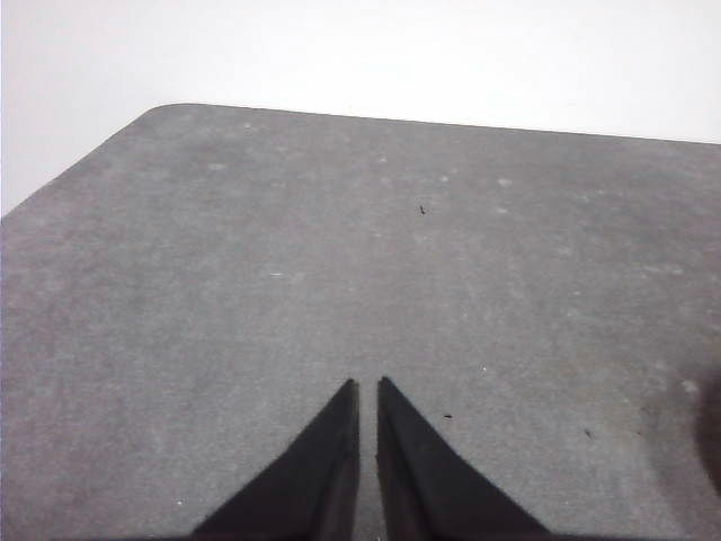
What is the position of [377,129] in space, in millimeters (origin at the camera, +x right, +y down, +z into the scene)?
(11, -185, 666)

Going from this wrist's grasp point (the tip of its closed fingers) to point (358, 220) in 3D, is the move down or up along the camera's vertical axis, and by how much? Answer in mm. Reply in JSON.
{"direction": "up", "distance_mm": 77}

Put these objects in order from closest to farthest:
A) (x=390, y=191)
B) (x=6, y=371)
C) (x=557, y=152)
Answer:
(x=6, y=371), (x=390, y=191), (x=557, y=152)

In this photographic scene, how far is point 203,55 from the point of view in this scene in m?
0.68

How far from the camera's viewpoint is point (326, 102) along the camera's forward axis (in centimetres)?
71.4

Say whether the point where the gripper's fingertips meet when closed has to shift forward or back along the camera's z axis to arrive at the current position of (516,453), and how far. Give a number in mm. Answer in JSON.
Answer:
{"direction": "forward", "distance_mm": 140}

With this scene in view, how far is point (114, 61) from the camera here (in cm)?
68.3

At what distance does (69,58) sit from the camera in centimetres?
67.2

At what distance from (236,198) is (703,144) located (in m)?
0.64

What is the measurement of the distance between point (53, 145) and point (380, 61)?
45.7cm

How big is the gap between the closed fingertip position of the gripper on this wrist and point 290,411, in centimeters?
16.6

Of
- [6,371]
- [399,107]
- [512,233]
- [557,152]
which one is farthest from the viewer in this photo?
[399,107]

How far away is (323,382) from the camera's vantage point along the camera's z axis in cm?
29.8

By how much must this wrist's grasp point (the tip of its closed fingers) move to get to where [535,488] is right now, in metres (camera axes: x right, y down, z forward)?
(0.079, 0.075, 0.123)

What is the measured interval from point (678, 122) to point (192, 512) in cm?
77.7

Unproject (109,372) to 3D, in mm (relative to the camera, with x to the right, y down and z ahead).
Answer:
(-146, 57, 290)

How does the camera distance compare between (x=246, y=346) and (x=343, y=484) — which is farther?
(x=246, y=346)

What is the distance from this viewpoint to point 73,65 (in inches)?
26.60

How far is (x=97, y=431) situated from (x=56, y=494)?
1.38 inches

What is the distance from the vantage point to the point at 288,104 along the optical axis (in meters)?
0.72

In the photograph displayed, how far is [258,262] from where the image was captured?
1.314 feet

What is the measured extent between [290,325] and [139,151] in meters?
0.32

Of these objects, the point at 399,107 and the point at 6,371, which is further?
the point at 399,107

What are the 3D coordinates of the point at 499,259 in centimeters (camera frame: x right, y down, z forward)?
(10.8, -0.9, 42.4)

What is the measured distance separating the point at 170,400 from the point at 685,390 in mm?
302

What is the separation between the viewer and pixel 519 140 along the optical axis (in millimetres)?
680
